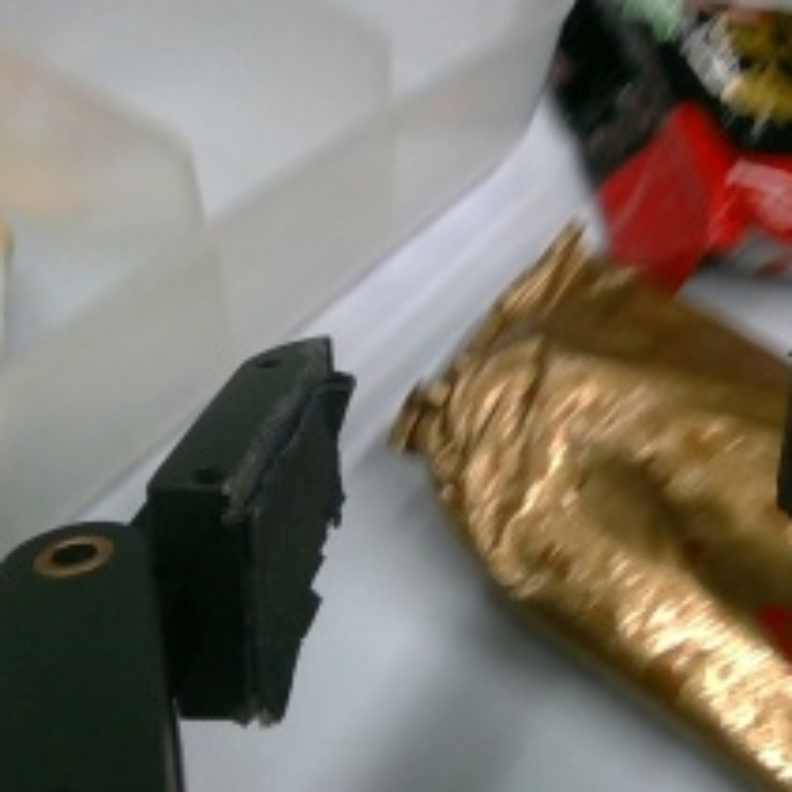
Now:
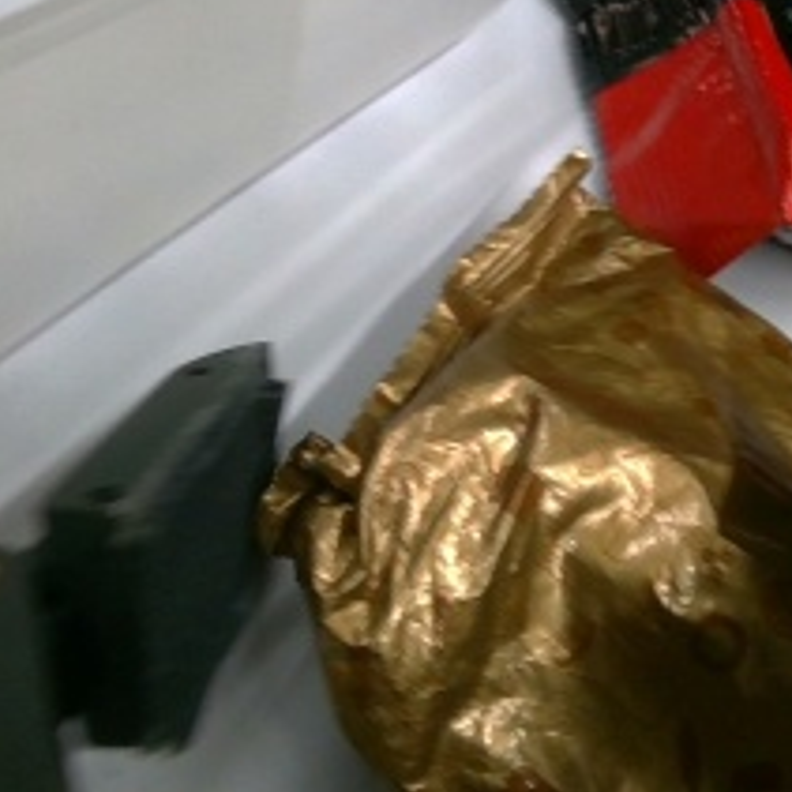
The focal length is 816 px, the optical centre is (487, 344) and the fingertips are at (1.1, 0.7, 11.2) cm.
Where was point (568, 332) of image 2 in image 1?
[571, 321]
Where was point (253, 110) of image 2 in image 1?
[371, 222]
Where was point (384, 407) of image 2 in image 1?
[462, 364]
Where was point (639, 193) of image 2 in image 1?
[628, 243]
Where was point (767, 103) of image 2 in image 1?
[699, 171]
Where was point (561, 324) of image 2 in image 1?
[567, 319]
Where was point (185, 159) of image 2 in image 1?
[336, 252]
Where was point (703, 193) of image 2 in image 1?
[666, 238]
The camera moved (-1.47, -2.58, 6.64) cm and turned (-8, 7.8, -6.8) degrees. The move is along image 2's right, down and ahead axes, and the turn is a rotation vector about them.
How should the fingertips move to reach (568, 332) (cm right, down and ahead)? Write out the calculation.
In image 1: (571, 321)
Lens distortion: small
Corrected for the turn = (571, 321) rotated by (8, -7.8, 6.8) degrees = (469, 210)
Parallax in y = 210 − 332 = -122 px
Pixels from centre = 210 − 344 = -134 px
Depth = (focal length × move down − pixels from centre × move ahead) ÷ parallax = (816 × (-2.58) − (-134) × 6.64) ÷ (-122) = (-2105.28 − (-889.76)) ÷ (-122) = -1215.52 ÷ (-122) = 10.0 cm
Right of the camera = (x − centre x) × depth ÷ focal length = (568 − 487) × 10.0 ÷ 816 = 1.0 cm
Down from the camera = (y − centre y) × depth ÷ focal length = (332 − 344) × 10.0 ÷ 816 = -0.1 cm
Offset = (right, down, depth) − fingertips = (1.0, -0.1, 10.0) − (1.1, 0.7, 11.2) = (-0.1, -0.8, -1.2) cm
Between the fingers? maybe
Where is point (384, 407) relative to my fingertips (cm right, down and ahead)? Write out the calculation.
In image 1: (462, 364)
Lens distortion: small
Corrected for the turn = (462, 364) rotated by (8, -7.8, 6.8) degrees = (354, 239)
Parallax in y = 239 − 407 = -168 px
Pixels from centre = 239 − 344 = -105 px
Depth = (focal length × move down − pixels from centre × move ahead) ÷ parallax = (816 × (-2.58) − (-105) × 6.64) ÷ (-168) = (-2105.28 − (-697.2)) ÷ (-168) = -1408.08 ÷ (-168) = 8.4 cm
Right of the camera = (x − centre x) × depth ÷ focal length = (384 − 487) × 8.4 ÷ 816 = -1.1 cm
Down from the camera = (y − centre y) × depth ÷ focal length = (407 − 344) × 8.4 ÷ 816 = 0.6 cm
Offset = (right, down, depth) − fingertips = (-1.1, 0.6, 8.4) − (1.1, 0.7, 11.2) = (-2.2, -0.1, -2.8) cm
Between the fingers? maybe
